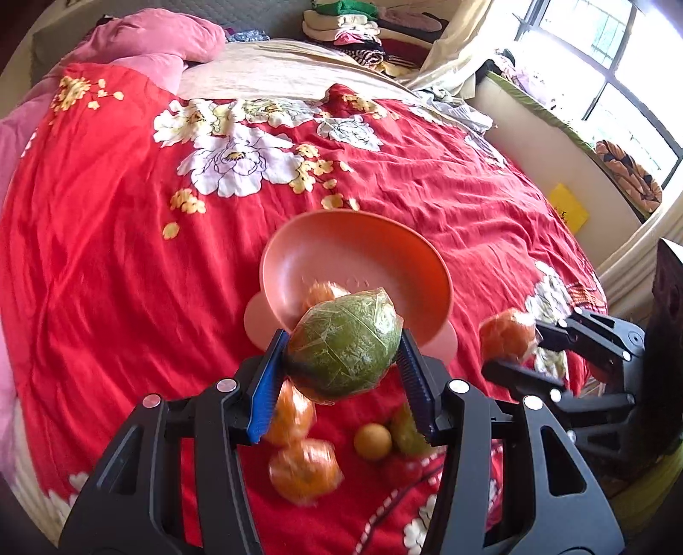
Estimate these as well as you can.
What's the range from the camera to the spot at <289, 473>? (Unit: meters) Answer in a sentence.
Answer:
In this image, the depth of the spot at <289, 473> is roughly 0.113 meters.
Between the spot at <465, 261> and the spot at <308, 417>, which is at greater depth? Answer in a sentence.
Answer:
Of the spot at <465, 261> and the spot at <308, 417>, the camera is farther from the spot at <465, 261>.
Please compute the straight-line distance between the spot at <289, 473> and the spot at <481, 244>. (Unit: meters) Answer in a sentence.
Answer:
The 3D distance between the spot at <289, 473> and the spot at <481, 244> comes to 0.302 meters.
Find the distance between the spot at <345, 55> and the camera. (Unit: meters) Answer in a sentence.
Answer:
The spot at <345, 55> sits 1.131 meters from the camera.
Give the depth of the spot at <223, 336> relative to the camera. (Unit: meters) Answer in a sentence.
Answer:
The spot at <223, 336> sits 0.165 meters from the camera.
Does the spot at <547, 360> appear deeper in the image than the spot at <481, 244>?
Answer:
nope
Estimate the distance that separates the spot at <308, 417> and the spot at <547, 360>. (Unit: meters) Answer in a sentence.
Answer:
A straight line from the spot at <308, 417> to the spot at <547, 360> would be 0.257 meters long.
